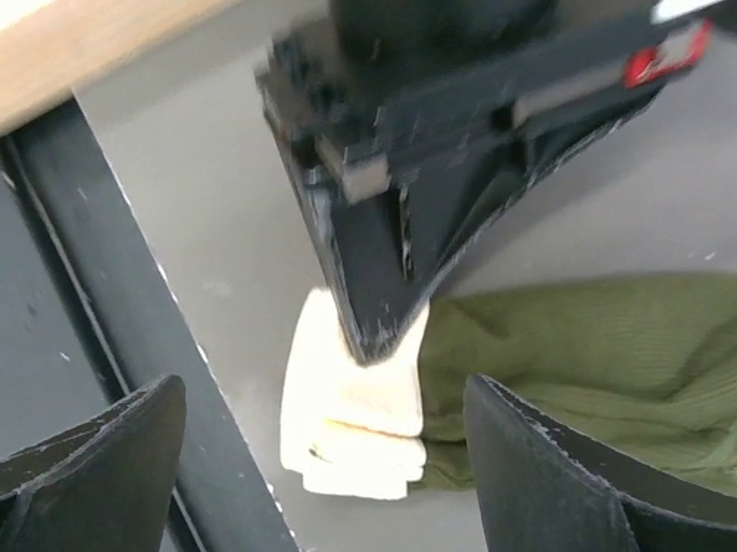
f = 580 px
Operator: what is distance of the spot at column 147, row 352 to the camera
(in inches)
Robot: 8.9 inches
Operator: How much distance separates the camera from the spot at column 431, row 545, in inches?
Robot: 8.2 inches
Operator: I'm trying to figure out if the spot at column 517, row 518 or the spot at column 118, row 318 is closer to the camera. Which?
Robot: The spot at column 517, row 518
Operator: Estimate depth: the spot at column 427, row 508. (in inches)
Robot: 8.3 inches
Operator: Distance of the spot at column 91, row 267 from the lens, in inches?
Robot: 9.2 inches
Operator: Estimate how far from the lens the spot at column 36, row 277 is. (in inches)
Robot: 8.9 inches
Operator: Tell me the distance between the spot at column 91, row 267 and the spot at column 118, row 318. (in inches)
Robot: 1.0 inches
